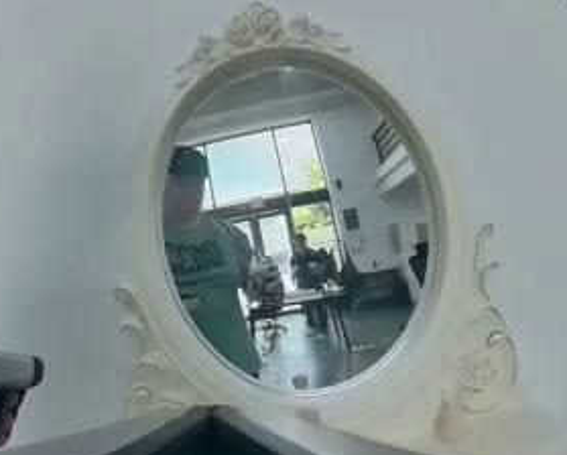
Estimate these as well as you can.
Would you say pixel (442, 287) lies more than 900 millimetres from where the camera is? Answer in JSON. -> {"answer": false}
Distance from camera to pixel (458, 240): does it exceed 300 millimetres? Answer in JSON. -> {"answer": true}
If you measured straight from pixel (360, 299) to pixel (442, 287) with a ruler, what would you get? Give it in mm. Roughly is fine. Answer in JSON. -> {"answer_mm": 127}
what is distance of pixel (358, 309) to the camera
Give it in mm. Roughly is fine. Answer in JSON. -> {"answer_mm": 499}
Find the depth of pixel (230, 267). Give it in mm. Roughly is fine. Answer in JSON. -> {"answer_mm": 486}
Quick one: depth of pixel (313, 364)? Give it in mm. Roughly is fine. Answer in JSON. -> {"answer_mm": 475}
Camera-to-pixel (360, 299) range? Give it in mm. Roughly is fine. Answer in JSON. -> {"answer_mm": 501}
